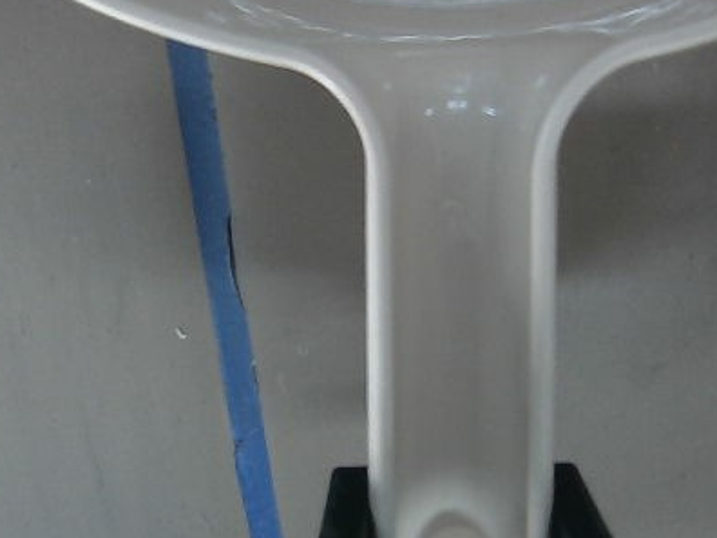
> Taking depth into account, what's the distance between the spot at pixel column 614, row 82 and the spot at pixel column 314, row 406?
11.8 cm.
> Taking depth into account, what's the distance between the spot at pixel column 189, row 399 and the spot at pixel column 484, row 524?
12.2 cm.
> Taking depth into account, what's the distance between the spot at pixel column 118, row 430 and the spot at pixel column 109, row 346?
2.7 cm.
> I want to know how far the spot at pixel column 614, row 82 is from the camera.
20.3 cm.
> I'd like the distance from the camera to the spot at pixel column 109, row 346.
24.5 cm.
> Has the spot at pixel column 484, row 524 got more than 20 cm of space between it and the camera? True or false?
False.
